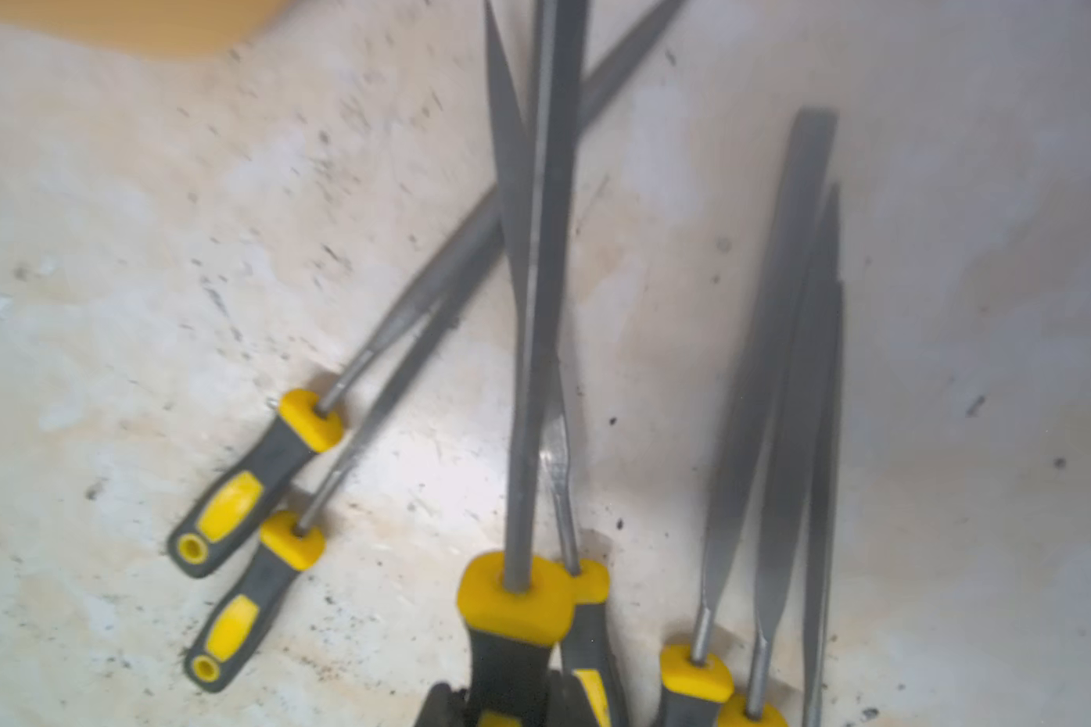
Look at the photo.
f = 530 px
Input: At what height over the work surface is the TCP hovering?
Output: Approx. 4.2 centimetres
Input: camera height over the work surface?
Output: Approx. 11.6 centimetres
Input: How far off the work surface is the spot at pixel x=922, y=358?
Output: Approx. 0.0 centimetres
